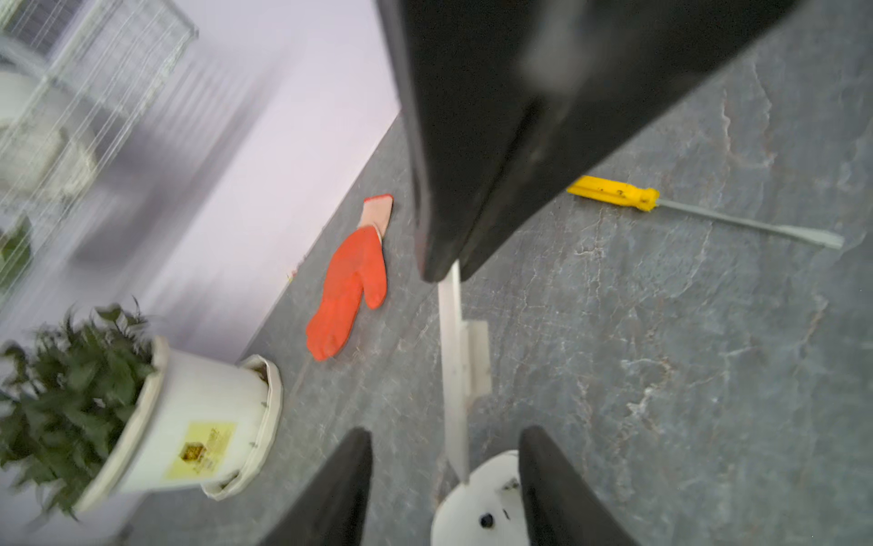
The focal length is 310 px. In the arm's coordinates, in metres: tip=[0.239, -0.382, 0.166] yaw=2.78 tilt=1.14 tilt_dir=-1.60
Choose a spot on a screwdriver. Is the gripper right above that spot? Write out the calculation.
Screwdriver: pixel (614, 192)
Spot straight below the gripper: (573, 460)
Gap right in the image: about 0.074 m
Gap up in the image: about 0.167 m
Image right, in the arm's axes = (cos(yaw), sin(yaw)) = (cos(2.78), sin(2.78)) = (-0.935, 0.354)
Image up, in the arm's axes = (-sin(yaw), cos(yaw)) = (-0.354, -0.935)
Move = gap right * image right + gap up * image up = 0.074 * (-0.935, 0.354) + 0.167 * (-0.354, -0.935) = (-0.128, -0.130) m
New position = tip + move = (0.239, -0.382) + (-0.128, -0.130) = (0.111, -0.512) m
Distance to move = sqrt((-0.128)^2 + (-0.130)^2) = 0.182 m
Lined up (within 0.02 m)? 0.182 >= 0.02, so no
